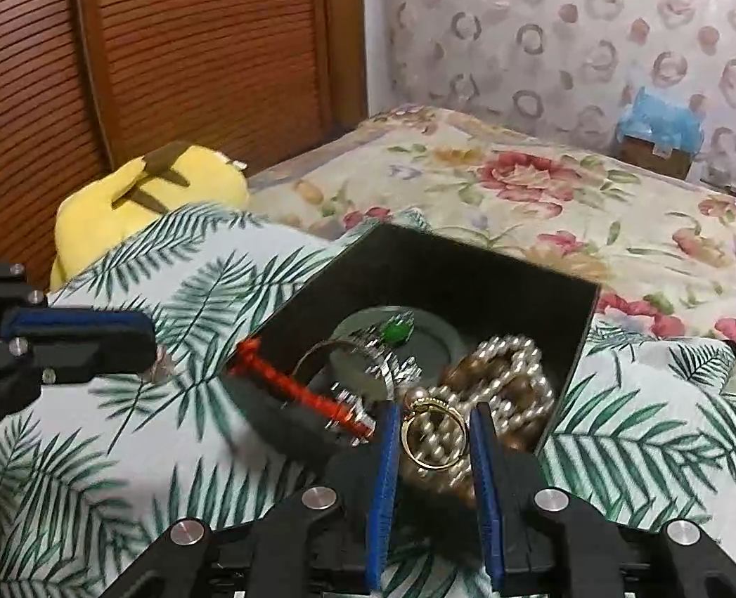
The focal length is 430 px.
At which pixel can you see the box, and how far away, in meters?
(472, 275), 0.224 meters

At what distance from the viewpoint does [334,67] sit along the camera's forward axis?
1225 millimetres

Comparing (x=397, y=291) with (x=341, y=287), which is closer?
(x=341, y=287)

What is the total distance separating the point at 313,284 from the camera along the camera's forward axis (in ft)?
0.70

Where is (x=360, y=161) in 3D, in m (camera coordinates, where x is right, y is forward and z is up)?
(-0.026, 1.066, 0.347)

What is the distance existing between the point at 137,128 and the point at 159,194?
295 mm

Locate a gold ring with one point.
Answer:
[433, 433]

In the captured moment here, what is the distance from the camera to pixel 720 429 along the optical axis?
16.4 centimetres

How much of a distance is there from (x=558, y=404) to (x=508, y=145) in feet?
3.89

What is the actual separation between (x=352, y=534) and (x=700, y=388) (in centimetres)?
22.0

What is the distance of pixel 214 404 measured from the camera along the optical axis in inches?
9.09

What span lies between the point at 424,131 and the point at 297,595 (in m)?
1.30

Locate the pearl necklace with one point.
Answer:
[500, 369]

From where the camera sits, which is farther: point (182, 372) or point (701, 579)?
point (182, 372)

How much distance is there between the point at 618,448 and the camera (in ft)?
0.58

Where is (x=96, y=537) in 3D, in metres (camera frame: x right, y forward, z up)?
(-0.149, 0.169, -0.121)

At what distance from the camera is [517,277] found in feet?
0.68

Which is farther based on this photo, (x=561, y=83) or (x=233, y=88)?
(x=561, y=83)

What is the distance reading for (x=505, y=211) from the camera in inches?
35.18

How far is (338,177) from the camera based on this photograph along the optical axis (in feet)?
3.29
